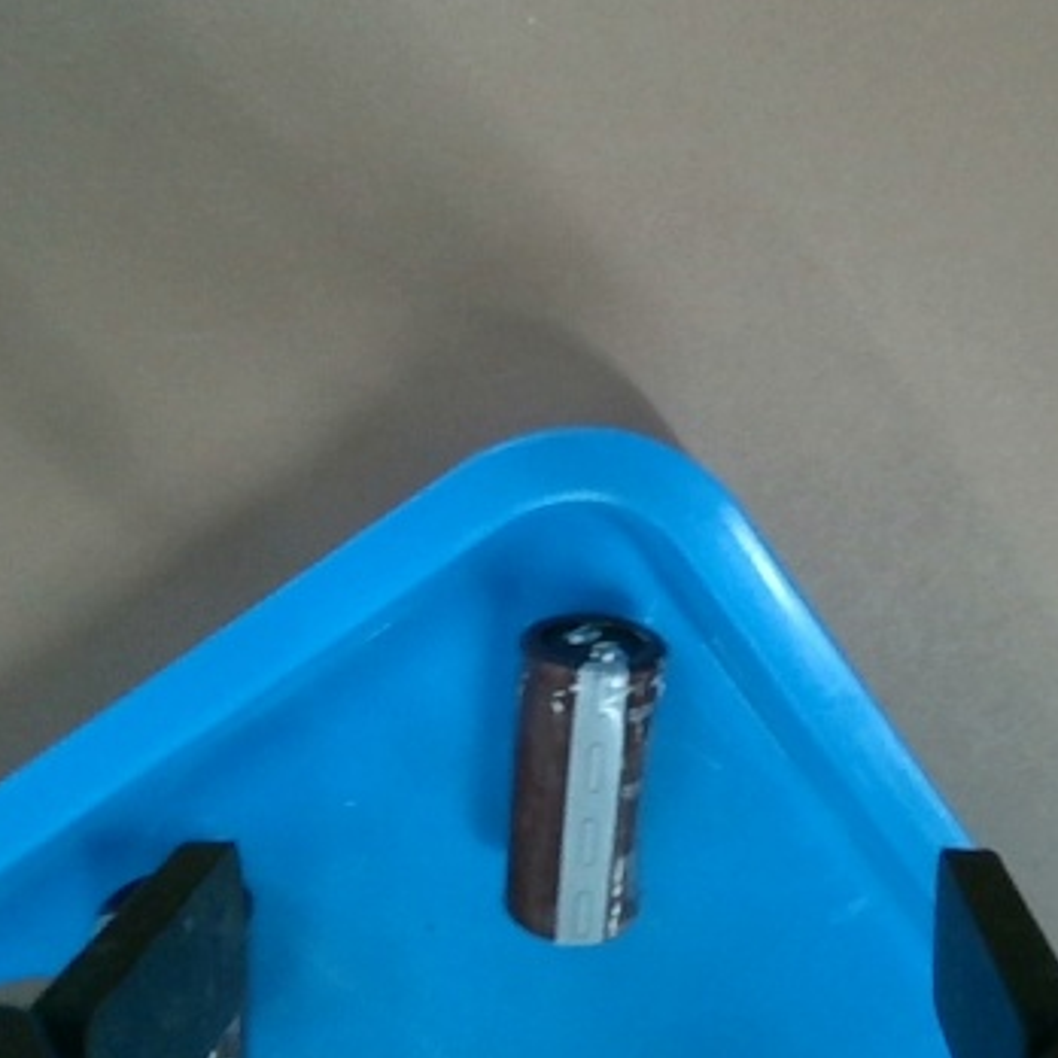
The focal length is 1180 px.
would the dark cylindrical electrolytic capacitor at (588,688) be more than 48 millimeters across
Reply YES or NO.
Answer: NO
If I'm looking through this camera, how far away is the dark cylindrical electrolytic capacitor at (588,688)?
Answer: 222 millimeters or so.
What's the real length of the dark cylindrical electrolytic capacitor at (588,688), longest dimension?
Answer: It's about 65 millimeters long.
